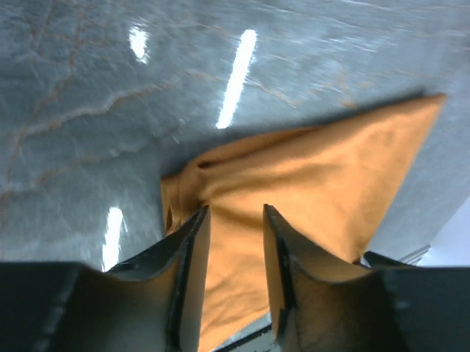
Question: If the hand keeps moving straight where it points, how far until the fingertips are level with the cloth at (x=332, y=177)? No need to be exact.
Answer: 6 cm

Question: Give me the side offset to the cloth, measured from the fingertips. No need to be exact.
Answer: Right: 7 cm

